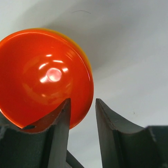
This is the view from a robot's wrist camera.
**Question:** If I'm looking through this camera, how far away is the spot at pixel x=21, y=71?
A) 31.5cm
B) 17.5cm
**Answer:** B

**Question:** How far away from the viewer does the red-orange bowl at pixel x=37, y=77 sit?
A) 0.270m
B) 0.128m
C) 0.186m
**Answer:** C

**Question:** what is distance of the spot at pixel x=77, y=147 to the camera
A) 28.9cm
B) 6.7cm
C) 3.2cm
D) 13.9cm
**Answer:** A

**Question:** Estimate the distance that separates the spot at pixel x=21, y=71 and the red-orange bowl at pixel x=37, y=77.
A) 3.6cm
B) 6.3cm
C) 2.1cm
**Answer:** C

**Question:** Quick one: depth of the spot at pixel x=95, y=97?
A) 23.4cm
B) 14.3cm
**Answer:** A

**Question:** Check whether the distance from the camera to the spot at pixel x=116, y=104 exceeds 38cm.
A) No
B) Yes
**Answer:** A

